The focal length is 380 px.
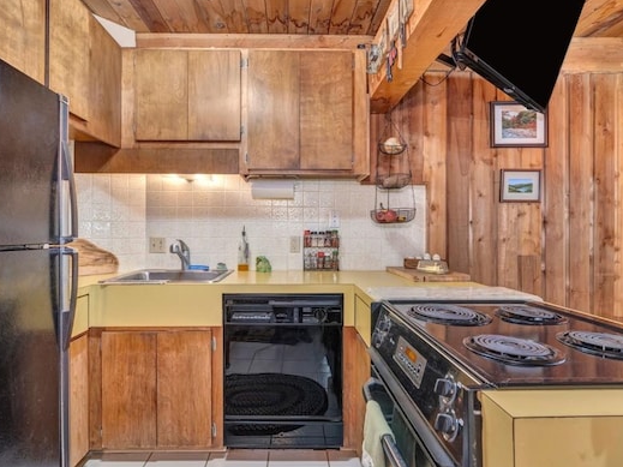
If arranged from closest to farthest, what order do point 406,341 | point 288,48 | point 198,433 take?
point 406,341 < point 198,433 < point 288,48

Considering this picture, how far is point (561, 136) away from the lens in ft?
8.44

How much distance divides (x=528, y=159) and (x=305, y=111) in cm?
152

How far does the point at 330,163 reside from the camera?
2.24 meters

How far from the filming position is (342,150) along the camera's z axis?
7.34 feet

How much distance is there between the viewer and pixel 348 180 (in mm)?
2535

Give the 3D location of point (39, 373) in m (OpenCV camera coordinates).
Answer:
(-0.84, 0.43, 1.13)

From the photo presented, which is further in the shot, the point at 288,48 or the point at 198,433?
the point at 288,48

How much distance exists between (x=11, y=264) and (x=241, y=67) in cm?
165

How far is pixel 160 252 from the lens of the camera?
8.23 ft

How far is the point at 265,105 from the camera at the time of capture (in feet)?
7.24

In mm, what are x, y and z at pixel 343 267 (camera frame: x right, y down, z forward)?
(215, 227, 2567)

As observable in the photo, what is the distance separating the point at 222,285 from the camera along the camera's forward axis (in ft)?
6.40

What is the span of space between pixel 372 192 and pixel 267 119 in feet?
2.82

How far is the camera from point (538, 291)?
256 cm

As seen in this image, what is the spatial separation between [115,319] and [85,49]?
1.35 meters

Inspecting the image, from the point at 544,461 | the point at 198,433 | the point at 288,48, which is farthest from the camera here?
the point at 288,48

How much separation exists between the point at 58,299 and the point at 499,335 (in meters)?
1.35

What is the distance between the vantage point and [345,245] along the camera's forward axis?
8.42ft

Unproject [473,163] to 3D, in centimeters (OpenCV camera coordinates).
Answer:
(107, -46, 256)

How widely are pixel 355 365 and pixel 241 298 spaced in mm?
680

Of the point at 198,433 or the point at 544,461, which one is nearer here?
the point at 544,461
